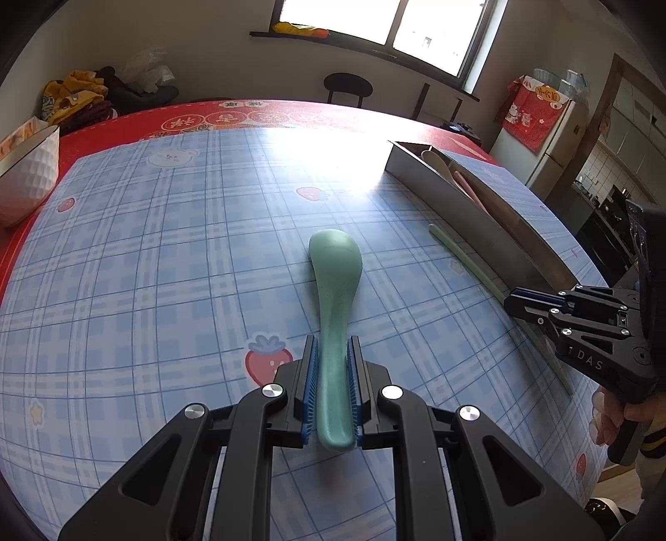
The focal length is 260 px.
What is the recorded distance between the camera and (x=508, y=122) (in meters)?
1.313

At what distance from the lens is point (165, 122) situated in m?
0.300

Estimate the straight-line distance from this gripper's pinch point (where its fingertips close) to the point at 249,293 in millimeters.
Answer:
56

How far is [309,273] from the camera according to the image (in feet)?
0.545

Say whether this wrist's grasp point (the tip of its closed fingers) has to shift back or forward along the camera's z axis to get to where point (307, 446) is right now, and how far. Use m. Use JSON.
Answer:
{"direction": "back", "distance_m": 0.031}

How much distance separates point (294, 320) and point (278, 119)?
365 millimetres

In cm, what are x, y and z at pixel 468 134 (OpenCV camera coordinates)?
(77.6, -79.9, 112.8)

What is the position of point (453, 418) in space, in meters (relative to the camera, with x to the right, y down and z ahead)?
(0.041, 0.047, 0.068)

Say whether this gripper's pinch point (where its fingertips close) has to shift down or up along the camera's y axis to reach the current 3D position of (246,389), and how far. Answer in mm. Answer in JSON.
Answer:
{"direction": "down", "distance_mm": 20}

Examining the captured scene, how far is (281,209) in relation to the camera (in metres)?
0.202

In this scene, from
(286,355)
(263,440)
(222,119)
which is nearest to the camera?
(263,440)

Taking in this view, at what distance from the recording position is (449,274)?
0.200m

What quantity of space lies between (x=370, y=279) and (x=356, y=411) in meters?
0.106

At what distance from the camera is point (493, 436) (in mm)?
53

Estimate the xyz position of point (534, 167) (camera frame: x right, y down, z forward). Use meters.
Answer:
(1.437, -0.771, 1.256)

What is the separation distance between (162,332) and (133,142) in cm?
31.7

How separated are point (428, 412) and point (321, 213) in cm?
17.5

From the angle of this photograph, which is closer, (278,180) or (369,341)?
(369,341)

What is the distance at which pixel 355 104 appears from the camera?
1136 millimetres

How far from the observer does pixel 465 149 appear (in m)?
0.556

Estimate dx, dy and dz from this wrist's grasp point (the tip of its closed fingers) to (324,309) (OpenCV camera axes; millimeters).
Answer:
(-3, -17, 9)

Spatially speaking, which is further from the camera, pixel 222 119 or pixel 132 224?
pixel 222 119

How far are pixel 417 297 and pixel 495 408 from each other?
0.324 ft

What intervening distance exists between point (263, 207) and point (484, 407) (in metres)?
0.220

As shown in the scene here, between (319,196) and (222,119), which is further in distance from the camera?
(222,119)

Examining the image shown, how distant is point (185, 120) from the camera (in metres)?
0.312

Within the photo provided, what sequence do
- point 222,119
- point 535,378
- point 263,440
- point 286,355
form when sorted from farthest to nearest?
1. point 222,119
2. point 535,378
3. point 286,355
4. point 263,440
